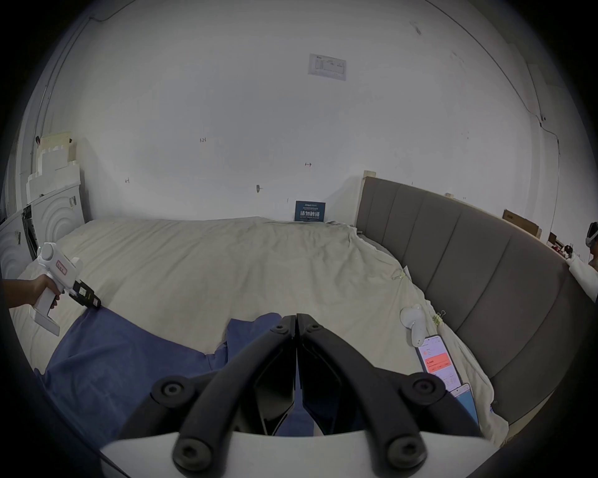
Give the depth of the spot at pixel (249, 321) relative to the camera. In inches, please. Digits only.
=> 13.2
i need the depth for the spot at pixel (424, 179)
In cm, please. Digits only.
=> 101.2
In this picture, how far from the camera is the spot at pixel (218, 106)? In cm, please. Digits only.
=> 72.3
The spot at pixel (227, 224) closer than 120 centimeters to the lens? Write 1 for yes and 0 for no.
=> 1
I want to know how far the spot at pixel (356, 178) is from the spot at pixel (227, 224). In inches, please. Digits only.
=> 30.5
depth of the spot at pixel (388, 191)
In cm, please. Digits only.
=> 65.8
